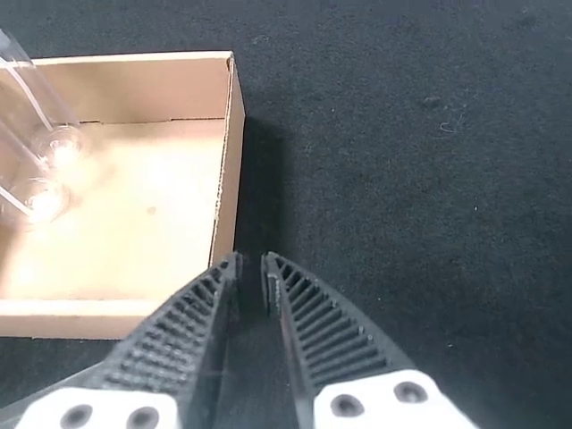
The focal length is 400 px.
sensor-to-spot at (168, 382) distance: 8.4 cm
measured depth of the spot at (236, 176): 22.8 cm
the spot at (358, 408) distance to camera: 7.7 cm
